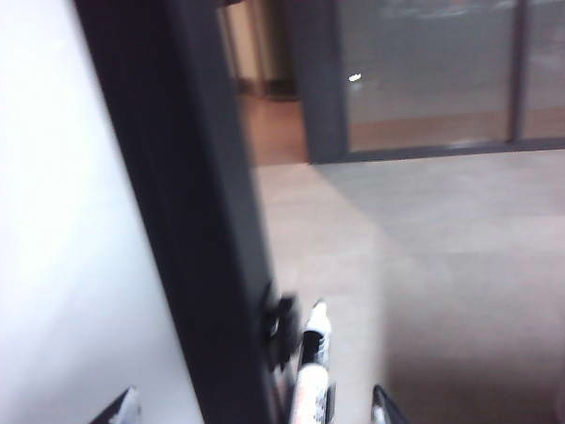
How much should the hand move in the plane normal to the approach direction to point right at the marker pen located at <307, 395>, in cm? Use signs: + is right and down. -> 1.2, 7.8
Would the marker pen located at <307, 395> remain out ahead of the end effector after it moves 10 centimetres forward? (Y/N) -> N
